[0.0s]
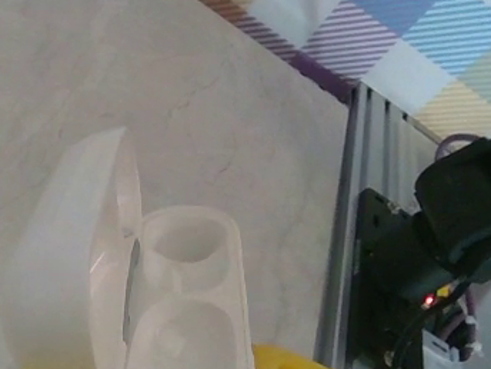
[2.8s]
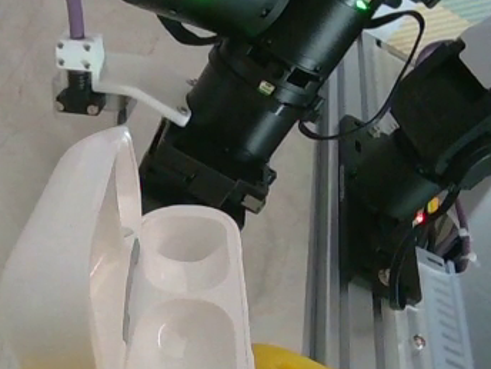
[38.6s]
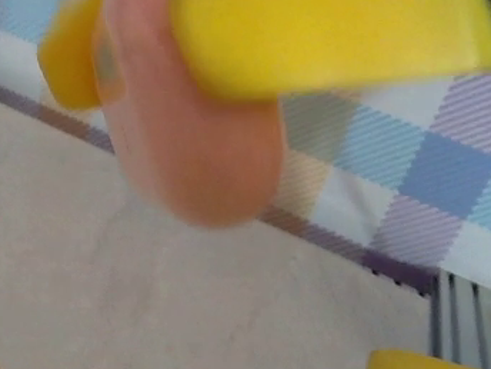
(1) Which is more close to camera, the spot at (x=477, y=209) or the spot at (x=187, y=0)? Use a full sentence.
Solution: The spot at (x=477, y=209) and the spot at (x=187, y=0) differ in depth, and the closer of them is the spot at (x=187, y=0).
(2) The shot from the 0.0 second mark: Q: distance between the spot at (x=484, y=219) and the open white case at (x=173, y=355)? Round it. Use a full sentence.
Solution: Measured in 3D, the distance from the spot at (x=484, y=219) to the open white case at (x=173, y=355) is 38 cm.
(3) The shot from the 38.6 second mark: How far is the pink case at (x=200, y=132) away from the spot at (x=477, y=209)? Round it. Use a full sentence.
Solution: The estimated distance from the spot at (x=477, y=209) to the pink case at (x=200, y=132) is 70 cm.
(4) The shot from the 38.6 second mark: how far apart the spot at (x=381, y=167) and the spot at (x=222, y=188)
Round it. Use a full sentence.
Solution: Measured in 3D, the distance from the spot at (x=381, y=167) to the spot at (x=222, y=188) is 67 cm.
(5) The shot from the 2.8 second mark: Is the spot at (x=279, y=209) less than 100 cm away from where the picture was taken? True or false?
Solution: True.
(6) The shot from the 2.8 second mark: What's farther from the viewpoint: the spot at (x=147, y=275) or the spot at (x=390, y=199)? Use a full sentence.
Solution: In terms of distance to the camera, between the spot at (x=147, y=275) and the spot at (x=390, y=199) the larger belongs to the spot at (x=390, y=199).
